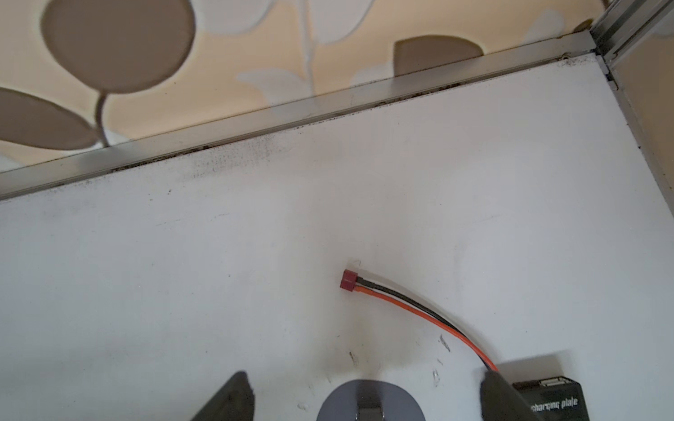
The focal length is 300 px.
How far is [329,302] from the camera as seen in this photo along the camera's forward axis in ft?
0.784

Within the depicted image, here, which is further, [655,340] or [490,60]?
[490,60]

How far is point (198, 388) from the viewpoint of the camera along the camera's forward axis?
23.2 cm

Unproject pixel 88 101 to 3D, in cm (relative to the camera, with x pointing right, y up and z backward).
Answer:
(-18.7, 7.8, -25.2)

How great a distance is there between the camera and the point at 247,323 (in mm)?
240

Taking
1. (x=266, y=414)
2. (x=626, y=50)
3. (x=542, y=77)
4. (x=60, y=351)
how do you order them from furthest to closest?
(x=626, y=50), (x=542, y=77), (x=60, y=351), (x=266, y=414)

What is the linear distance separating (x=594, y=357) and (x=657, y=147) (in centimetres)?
23.9

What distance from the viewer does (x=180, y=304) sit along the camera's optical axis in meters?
0.248

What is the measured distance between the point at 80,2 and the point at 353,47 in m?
0.174

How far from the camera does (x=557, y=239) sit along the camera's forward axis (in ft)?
0.775

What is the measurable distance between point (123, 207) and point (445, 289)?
27.2 centimetres

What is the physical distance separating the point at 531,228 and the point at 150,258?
0.313 m

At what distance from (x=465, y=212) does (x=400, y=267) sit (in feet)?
0.233

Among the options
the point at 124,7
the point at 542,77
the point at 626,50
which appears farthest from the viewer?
the point at 626,50

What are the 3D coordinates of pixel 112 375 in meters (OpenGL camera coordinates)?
(-0.164, -0.114, -0.239)

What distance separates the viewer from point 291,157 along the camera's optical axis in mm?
271

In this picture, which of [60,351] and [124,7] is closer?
[124,7]

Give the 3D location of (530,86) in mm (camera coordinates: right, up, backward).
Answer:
(183, 110, -271)

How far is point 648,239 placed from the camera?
230 mm

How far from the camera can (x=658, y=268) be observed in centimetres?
22.4

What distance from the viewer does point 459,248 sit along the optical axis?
0.241 metres

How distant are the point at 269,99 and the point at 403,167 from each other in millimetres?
141

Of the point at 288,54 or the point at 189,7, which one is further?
the point at 288,54
